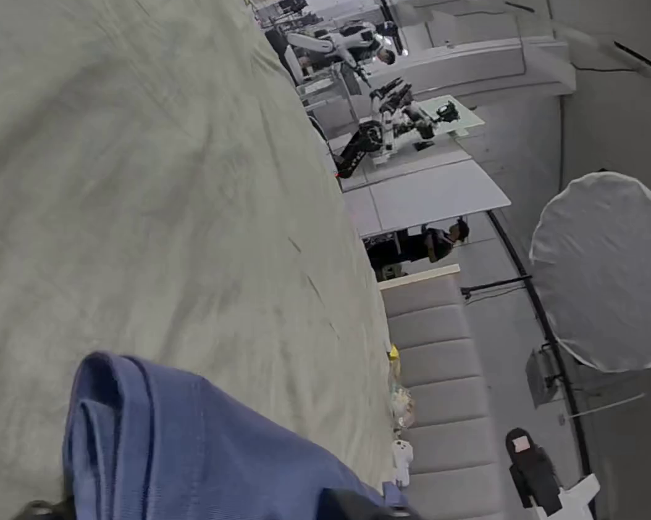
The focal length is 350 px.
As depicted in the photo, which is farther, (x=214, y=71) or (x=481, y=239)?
(x=481, y=239)

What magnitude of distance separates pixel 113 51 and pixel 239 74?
0.26 metres

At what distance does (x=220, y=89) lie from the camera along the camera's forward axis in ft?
0.97

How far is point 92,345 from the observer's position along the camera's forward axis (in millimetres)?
90

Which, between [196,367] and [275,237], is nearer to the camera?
[196,367]

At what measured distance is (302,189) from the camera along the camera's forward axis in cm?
51.2

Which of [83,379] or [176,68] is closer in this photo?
[83,379]

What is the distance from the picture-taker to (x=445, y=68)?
17.714ft

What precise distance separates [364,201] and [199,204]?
3.60 metres

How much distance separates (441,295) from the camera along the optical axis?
4.829 ft

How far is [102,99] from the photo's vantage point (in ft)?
0.43

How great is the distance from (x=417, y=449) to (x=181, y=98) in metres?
1.22

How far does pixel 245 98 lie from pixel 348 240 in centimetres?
57.4

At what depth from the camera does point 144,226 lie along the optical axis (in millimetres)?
136

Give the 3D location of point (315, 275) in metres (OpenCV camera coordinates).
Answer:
(-0.011, 0.019, 0.431)

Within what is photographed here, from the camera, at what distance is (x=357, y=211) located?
3592 mm

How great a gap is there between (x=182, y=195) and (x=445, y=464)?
120.3cm

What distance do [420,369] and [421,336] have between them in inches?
5.54

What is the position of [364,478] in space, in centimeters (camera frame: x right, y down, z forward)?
(7.6, 32.0, 46.5)

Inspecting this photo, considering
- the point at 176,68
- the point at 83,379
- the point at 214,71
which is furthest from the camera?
the point at 214,71

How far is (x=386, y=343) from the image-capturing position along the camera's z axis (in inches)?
48.38

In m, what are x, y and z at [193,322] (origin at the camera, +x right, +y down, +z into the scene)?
(-0.060, 0.028, 0.150)

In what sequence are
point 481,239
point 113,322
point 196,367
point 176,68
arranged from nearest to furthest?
1. point 113,322
2. point 196,367
3. point 176,68
4. point 481,239
